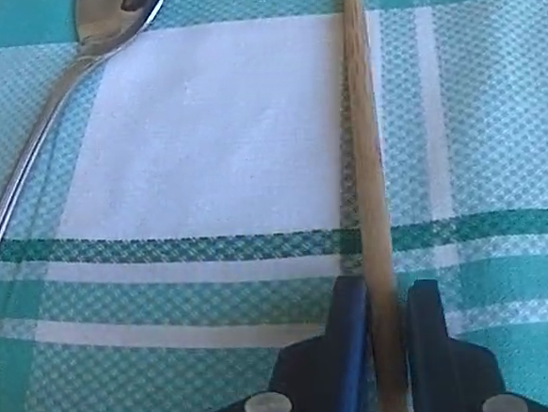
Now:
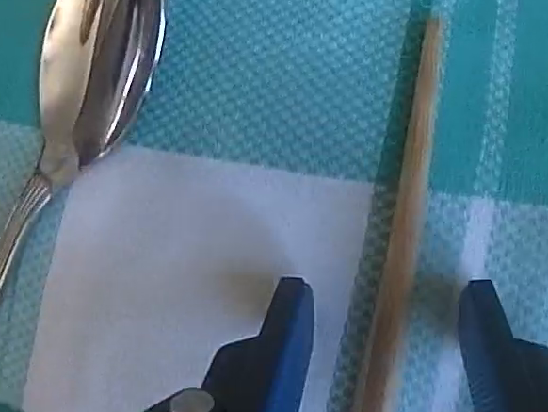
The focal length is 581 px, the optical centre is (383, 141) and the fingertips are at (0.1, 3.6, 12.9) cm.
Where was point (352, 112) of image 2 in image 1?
out of view
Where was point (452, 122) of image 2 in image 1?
out of view
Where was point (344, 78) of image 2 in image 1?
out of view
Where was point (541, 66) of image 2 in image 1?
out of view
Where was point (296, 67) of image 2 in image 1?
out of view
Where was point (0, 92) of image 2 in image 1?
[37, 30]
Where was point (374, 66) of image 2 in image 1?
out of view
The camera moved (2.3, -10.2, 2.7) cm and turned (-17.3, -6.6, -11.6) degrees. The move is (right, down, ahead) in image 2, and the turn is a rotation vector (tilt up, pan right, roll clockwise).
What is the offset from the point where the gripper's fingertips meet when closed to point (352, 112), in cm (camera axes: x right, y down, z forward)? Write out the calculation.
Match in image 1: out of view, so can't triangulate
Depth by eye ≈ 13.7 cm
Right of the camera = (x - centre x) · depth / focal length = (352 - 383) · 13.7 / 581 = -0.7 cm
Down from the camera = (y - centre y) · depth / focal length = (112 - 141) · 13.7 / 581 = -0.7 cm
From the fingertips = (right, down, depth) - fingertips = (-0.7, -0.7, 13.7) - (0.1, 3.6, 12.9) = (-0.8, -4.3, 0.8) cm
Between the fingers? no
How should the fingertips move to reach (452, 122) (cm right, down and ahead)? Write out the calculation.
Match in image 1: out of view, so can't triangulate
Depth by eye ≈ 13.6 cm
Right of the camera = (x - centre x) · depth / focal length = (452 - 383) · 13.6 / 581 = 1.6 cm
Down from the camera = (y - centre y) · depth / focal length = (122 - 141) · 13.6 / 581 = -0.4 cm
From the fingertips = (right, down, depth) - fingertips = (1.6, -0.4, 13.6) - (0.1, 3.6, 12.9) = (1.5, -4.0, 0.7) cm
Between the fingers? no
